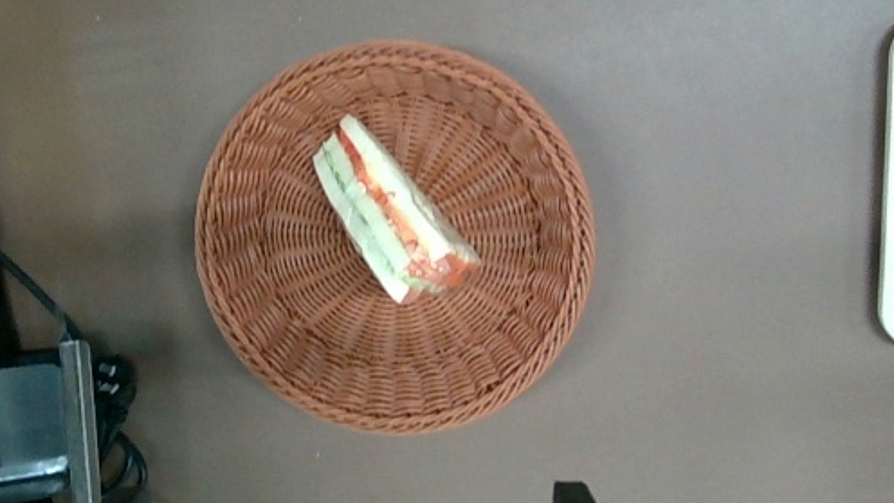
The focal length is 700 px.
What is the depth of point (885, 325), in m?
0.560
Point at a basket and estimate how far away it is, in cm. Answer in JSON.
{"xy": [256, 296], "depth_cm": 54.9}
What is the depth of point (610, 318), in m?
0.573
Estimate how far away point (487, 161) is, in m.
0.540
